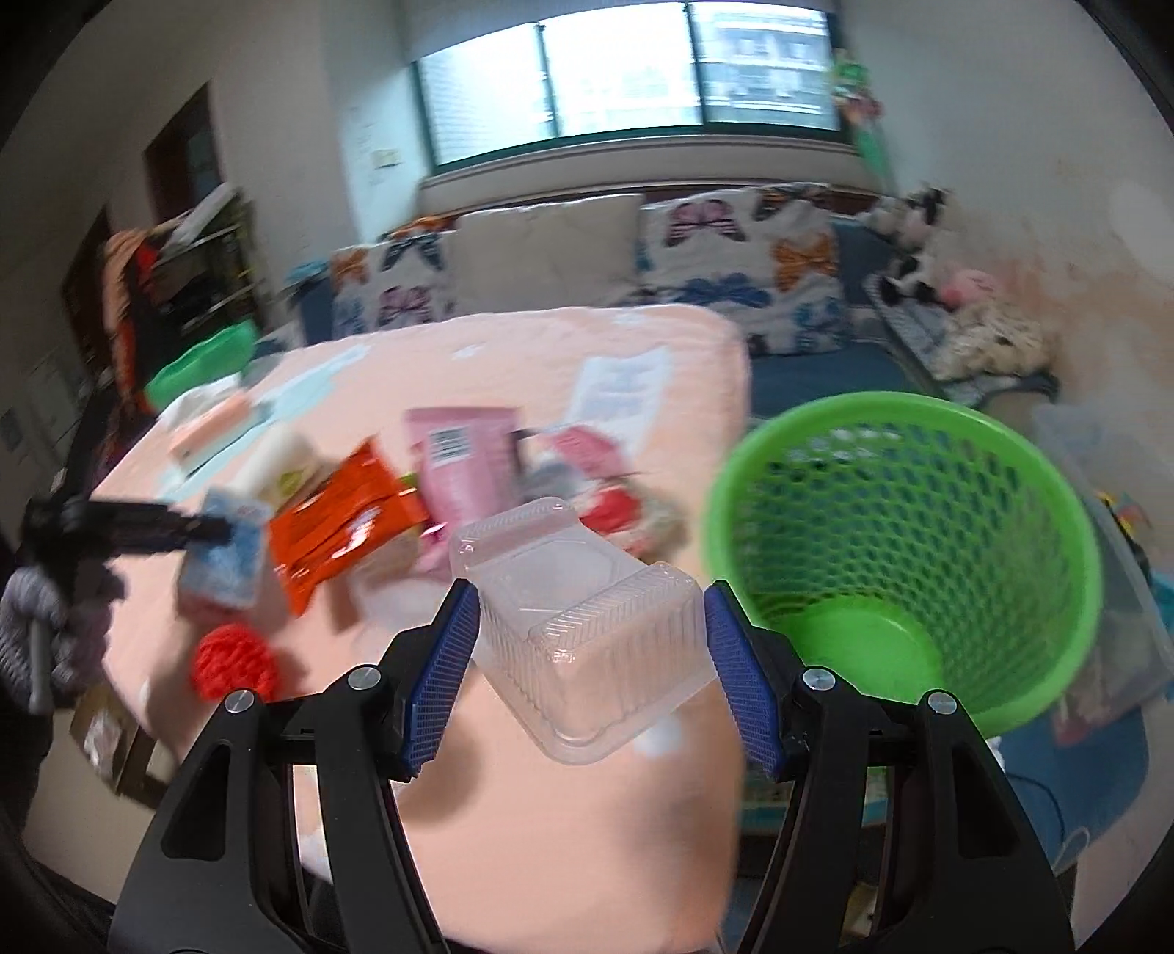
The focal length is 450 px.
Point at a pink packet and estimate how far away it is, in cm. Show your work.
Pixel: (462, 448)
Edge pixels: (415, 469), (516, 466)
Apparent span = √((516 − 415)² + (469 − 466)²) = 101 px
True span ≈ 6.2 cm
Distance = focal length × true span ÷ apparent span = 450 × 6.2 ÷ 101 = 27.6 cm
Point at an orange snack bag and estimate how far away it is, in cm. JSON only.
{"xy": [365, 505], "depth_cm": 24.2}
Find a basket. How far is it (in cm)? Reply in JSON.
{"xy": [919, 551], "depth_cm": 33.4}
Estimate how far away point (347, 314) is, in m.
1.363
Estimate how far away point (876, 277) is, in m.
1.054
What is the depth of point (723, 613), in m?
0.102
